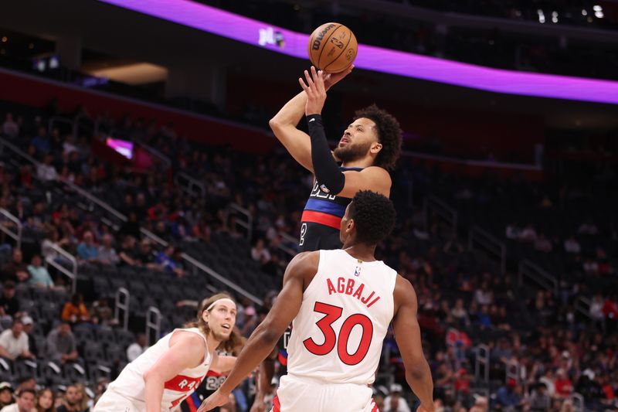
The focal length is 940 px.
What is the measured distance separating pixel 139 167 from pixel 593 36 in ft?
55.8

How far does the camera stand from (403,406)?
13.9 m

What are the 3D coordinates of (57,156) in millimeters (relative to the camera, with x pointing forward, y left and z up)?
(18641, 4996, 982)

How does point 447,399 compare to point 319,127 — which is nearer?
point 319,127

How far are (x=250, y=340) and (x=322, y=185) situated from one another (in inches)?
50.8

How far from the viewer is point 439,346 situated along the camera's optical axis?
726 inches

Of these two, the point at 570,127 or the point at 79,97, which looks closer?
the point at 79,97

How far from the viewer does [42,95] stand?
23656 mm

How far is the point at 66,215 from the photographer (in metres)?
15.7

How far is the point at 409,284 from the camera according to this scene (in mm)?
4895

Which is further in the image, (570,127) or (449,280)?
(570,127)

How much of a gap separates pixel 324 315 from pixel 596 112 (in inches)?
1198

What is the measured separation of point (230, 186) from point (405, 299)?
59.7 ft

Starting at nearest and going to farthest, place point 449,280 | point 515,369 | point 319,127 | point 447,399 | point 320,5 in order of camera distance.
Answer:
1. point 319,127
2. point 447,399
3. point 515,369
4. point 449,280
5. point 320,5

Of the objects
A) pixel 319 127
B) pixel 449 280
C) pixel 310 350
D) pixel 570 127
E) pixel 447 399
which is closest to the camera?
pixel 310 350

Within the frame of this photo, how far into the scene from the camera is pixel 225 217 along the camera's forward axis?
2028cm

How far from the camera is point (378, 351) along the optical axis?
479 cm

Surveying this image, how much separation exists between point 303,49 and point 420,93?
22.0 feet

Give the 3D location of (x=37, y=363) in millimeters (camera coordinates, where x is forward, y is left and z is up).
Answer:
(11805, 3417, -1983)

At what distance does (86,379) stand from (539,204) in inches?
812

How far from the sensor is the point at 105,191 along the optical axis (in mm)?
18422

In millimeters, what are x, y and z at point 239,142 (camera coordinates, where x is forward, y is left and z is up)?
(28281, 2108, 1910)

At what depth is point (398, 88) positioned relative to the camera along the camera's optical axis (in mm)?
31250
